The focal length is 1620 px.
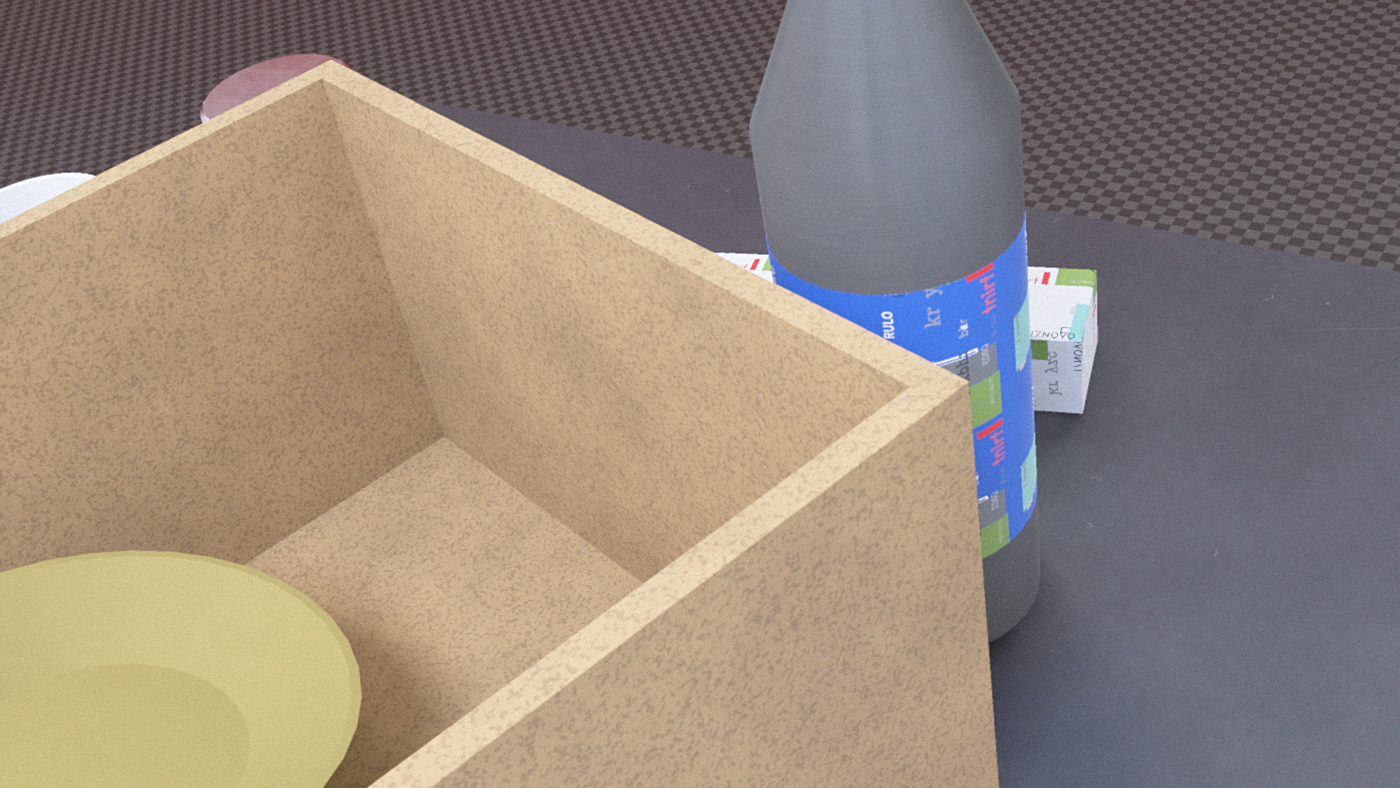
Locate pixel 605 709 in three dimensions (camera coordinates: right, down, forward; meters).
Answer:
(-0.020, 0.066, 0.341)

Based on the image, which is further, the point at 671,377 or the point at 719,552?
the point at 671,377

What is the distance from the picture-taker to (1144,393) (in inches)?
24.65

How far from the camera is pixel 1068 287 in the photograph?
62.6 centimetres

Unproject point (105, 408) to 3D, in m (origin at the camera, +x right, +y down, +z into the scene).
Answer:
(-0.207, 0.005, 0.563)

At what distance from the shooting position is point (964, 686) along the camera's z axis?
441 millimetres

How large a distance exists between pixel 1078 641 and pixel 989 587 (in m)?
0.038

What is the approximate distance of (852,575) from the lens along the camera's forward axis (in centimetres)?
38.3

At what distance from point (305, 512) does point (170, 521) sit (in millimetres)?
57

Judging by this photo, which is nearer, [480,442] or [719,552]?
[719,552]

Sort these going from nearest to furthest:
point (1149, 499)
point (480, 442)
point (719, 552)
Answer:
point (719, 552)
point (1149, 499)
point (480, 442)

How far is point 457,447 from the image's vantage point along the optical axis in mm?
664

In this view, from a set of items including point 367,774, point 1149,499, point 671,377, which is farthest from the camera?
point 1149,499

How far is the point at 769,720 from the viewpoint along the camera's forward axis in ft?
1.259

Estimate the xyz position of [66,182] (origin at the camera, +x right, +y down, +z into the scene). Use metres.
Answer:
(-0.285, -0.095, 0.729)

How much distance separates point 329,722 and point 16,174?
214.5 centimetres

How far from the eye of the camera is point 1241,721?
1.644 feet

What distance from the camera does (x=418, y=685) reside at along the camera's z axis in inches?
22.23

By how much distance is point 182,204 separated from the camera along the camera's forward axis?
55.2cm

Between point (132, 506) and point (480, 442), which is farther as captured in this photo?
point (480, 442)

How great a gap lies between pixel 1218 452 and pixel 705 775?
0.297 meters

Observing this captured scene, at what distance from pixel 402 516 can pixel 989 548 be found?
24.1 centimetres

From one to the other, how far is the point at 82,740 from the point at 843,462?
10.53 inches
